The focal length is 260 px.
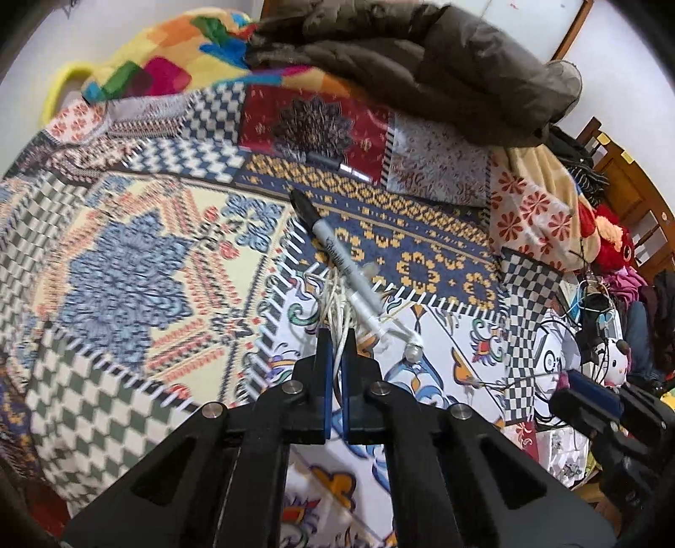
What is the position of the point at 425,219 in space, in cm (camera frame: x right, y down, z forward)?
(9.0, -5.3, 25.2)

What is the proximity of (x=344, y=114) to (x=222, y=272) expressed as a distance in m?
0.254

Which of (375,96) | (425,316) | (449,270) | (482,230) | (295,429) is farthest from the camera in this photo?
(482,230)

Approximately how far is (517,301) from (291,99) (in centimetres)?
41.2

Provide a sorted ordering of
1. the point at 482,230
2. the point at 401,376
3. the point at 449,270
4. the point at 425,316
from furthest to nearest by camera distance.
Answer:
the point at 482,230, the point at 449,270, the point at 425,316, the point at 401,376

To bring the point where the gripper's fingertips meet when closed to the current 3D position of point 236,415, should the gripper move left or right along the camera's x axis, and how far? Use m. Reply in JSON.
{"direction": "left", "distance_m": 0.030}

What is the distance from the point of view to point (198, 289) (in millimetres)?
159

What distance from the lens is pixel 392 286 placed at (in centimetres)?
20.0

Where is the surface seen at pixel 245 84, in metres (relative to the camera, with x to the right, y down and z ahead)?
(-0.125, -0.254, 0.268)

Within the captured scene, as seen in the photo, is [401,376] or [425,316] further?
[425,316]

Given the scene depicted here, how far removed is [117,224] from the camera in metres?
0.162

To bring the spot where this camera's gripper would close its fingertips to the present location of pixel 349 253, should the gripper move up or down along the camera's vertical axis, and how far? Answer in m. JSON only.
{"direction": "up", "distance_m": 0.049}

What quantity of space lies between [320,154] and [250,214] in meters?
0.162

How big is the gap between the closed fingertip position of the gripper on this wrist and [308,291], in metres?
0.057

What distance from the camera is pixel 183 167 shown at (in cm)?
20.9

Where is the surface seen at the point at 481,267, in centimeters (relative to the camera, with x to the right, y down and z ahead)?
(15.0, -0.5, 24.2)

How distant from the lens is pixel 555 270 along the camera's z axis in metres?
0.272

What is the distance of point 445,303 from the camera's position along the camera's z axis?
0.205m

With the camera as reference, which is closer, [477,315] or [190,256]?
[190,256]

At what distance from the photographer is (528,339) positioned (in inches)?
12.04

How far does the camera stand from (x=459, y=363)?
0.180 metres

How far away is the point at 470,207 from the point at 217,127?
14.71 inches

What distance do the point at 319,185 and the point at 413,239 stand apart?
0.102 meters

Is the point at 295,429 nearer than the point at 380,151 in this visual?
Yes

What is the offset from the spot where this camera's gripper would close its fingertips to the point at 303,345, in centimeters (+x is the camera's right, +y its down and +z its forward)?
(-2.2, 1.3, 2.9)

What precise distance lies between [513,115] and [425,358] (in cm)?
26.4

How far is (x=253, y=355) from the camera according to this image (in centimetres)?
14.8
